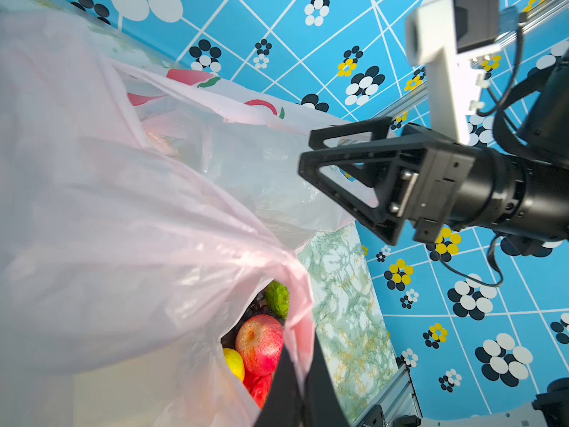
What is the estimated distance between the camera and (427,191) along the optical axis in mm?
137

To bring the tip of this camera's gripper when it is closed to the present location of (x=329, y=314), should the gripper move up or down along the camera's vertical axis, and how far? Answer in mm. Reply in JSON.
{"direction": "down", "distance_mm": 174}

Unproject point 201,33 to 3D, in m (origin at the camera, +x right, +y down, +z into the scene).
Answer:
(-0.169, -0.345, 0.480)

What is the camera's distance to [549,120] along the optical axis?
0.138m

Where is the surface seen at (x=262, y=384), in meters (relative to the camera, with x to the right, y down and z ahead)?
(-0.025, 0.190, 0.301)

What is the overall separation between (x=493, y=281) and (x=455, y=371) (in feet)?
0.836

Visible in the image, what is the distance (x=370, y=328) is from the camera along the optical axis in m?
0.668

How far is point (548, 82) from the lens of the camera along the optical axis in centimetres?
14.4

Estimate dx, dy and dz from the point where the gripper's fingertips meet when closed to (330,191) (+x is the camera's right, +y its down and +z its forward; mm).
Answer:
(26, -59, 62)

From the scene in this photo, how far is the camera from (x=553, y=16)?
1.740 feet

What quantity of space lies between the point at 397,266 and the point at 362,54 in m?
0.602

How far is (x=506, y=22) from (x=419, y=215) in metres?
0.123

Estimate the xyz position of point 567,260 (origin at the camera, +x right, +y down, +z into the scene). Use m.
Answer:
(0.648, 0.102, 0.509)

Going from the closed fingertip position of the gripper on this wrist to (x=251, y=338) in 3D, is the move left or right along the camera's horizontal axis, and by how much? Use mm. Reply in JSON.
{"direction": "left", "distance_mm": 43}

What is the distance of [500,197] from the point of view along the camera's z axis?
0.505 ft

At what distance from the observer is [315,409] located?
0.060 m

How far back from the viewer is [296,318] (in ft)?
0.296

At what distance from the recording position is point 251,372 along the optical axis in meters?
0.297

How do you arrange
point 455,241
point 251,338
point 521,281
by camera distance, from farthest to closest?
1. point 455,241
2. point 521,281
3. point 251,338

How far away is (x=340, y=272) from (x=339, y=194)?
1.764 ft

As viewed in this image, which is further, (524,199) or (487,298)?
(487,298)

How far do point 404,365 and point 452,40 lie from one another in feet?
2.720

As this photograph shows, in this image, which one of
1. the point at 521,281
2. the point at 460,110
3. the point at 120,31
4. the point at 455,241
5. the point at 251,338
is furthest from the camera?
the point at 455,241

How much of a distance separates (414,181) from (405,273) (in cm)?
72.0

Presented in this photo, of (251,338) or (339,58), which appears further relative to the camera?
(339,58)

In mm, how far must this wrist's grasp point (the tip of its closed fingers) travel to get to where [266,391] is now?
262

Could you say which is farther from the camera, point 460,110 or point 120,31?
point 120,31
